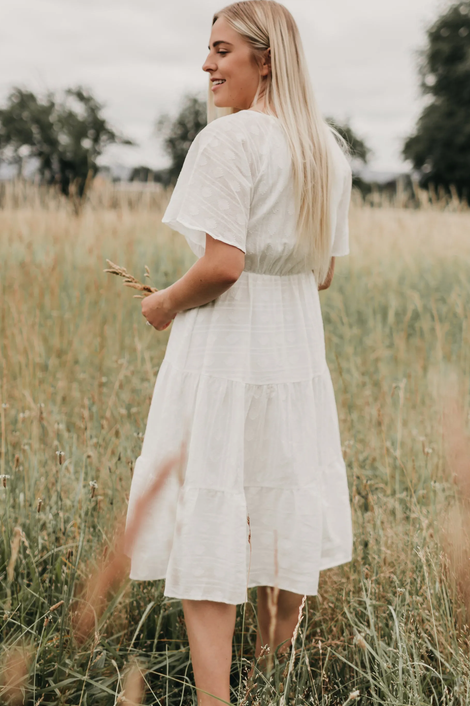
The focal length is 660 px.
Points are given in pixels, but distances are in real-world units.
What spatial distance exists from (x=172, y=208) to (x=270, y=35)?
1.68 ft

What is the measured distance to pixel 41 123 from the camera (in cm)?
3945

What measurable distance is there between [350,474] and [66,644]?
4.69ft

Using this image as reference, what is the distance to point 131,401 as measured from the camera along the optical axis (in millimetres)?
3132

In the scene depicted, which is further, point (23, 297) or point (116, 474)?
point (23, 297)

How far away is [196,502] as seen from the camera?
5.22 ft

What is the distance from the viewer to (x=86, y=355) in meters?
3.61

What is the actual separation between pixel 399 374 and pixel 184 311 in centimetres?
242

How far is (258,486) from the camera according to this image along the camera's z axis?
1.69 metres

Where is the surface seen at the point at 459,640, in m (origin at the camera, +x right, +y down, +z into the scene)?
(0.59, 0.74, 1.87)

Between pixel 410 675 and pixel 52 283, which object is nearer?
pixel 410 675

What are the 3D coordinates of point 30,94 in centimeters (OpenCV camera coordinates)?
(-1222, -1543, 3754)

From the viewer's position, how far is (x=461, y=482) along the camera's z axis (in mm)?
1722

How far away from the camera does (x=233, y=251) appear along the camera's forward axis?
4.95 feet

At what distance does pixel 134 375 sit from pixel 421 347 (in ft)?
5.73

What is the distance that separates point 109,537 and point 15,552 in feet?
2.54

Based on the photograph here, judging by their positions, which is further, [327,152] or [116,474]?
[116,474]

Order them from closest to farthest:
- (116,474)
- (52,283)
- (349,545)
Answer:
(349,545) < (116,474) < (52,283)

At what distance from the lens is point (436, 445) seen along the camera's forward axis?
2715 millimetres

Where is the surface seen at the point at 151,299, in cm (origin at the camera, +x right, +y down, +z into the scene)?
(-21, -13, 162)

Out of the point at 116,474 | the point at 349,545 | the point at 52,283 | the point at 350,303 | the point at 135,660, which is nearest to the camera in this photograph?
the point at 135,660

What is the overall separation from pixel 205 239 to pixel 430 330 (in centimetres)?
356

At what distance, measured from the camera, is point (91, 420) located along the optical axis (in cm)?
293
